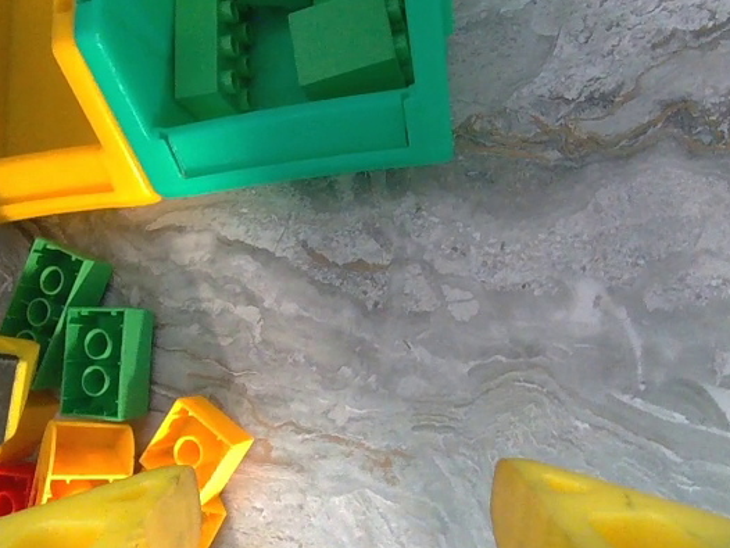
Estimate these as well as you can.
**Find a green rectangular plastic bin. Give the pixel, then the depth in cm.**
[311, 150], 20.2 cm

